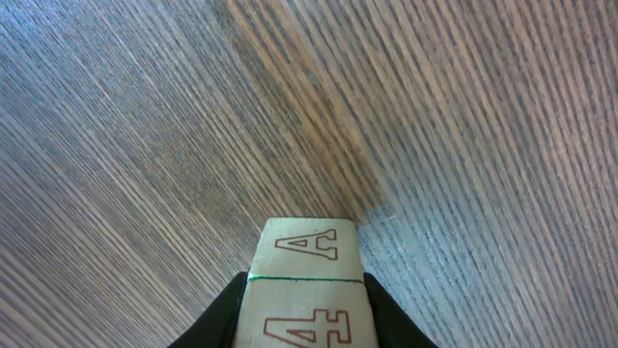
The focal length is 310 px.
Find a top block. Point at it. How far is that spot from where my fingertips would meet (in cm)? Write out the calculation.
Where the fingertips would meet: pixel (305, 288), depth ≈ 9.5 cm
Top block: pixel (307, 246), depth ≈ 9.2 cm
Ahead = object depth - fingertip depth = 9.2 - 9.5 = -0.3 cm
Right of the fingertips ≈ 0.1 cm
Down from the fingertips ≈ -1.3 cm
Distance = sqrt(ahead^2 + right^2 + down^2) = sqrt((-0.3)^2 + 0.1^2 + (-1.3)^2) = 1.3 cm
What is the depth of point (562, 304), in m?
0.113
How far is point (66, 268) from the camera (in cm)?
12.3
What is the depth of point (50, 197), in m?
0.111
